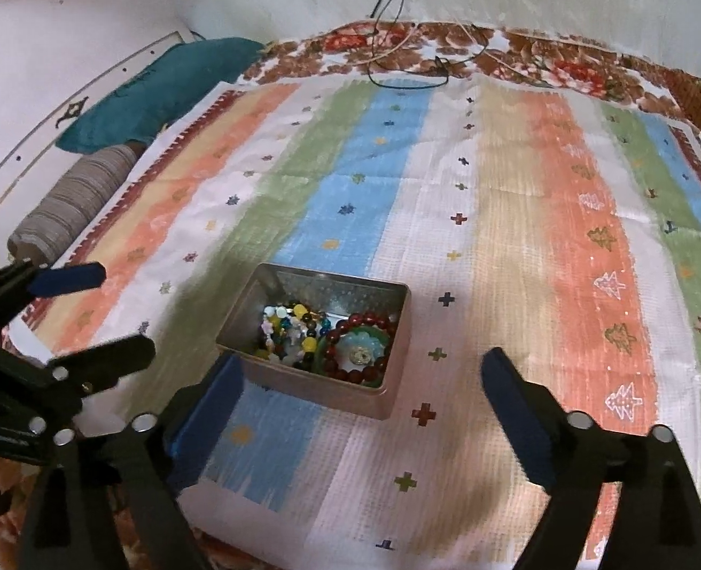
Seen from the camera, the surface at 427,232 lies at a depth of 14.4 inches.
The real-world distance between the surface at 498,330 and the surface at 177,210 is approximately 19.6 inches.
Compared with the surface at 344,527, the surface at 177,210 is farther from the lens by 11.5 inches.
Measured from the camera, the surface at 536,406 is 2.9 inches away.
